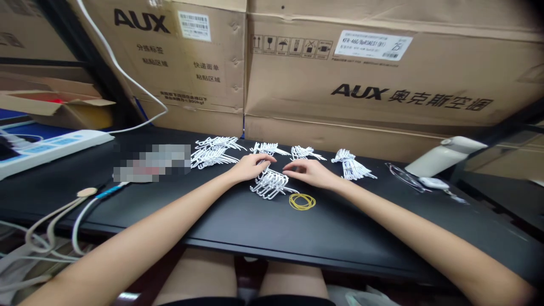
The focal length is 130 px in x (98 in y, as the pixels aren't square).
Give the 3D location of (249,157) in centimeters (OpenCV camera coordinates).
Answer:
(-5.2, 1.3, 30.6)

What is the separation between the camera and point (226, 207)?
252 millimetres

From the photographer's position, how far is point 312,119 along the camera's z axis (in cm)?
43.1

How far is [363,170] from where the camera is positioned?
36.9 centimetres

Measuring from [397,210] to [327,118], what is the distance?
34.3cm

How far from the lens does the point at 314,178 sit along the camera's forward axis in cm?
27.6

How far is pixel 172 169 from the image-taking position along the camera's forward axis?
35.2 centimetres

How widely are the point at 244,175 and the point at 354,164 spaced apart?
0.997 ft

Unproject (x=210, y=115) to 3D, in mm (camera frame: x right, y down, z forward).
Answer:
(-209, -172, 457)

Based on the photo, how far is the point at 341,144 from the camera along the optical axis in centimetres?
49.3

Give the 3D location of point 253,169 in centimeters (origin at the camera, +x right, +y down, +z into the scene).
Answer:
(-3.8, 4.4, 28.4)

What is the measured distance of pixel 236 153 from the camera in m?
0.421

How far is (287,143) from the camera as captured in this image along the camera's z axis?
508mm

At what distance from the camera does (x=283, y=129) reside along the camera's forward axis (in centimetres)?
47.0
